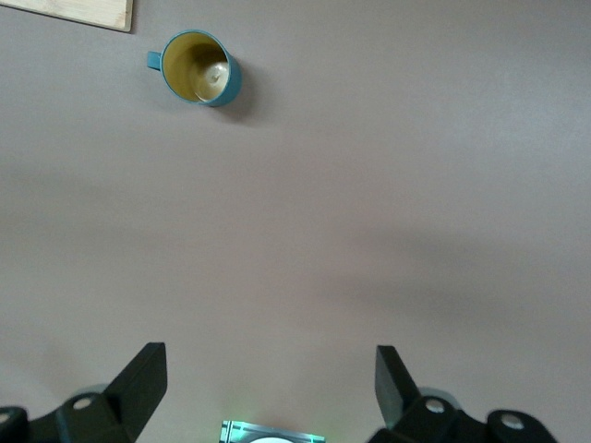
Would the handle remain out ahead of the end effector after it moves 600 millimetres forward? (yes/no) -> no
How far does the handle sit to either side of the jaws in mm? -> 161 to the left
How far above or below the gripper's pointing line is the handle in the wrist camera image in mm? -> 229 up
